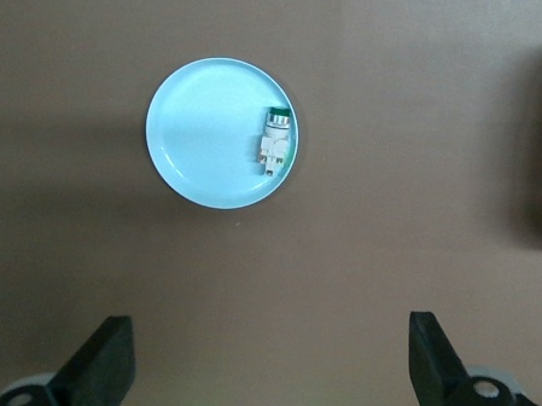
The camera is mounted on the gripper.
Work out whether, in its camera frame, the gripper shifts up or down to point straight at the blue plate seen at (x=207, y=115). It's up.
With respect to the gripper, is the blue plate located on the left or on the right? The blue plate? left.
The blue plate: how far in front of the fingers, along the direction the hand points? That'd be 41.9 cm.
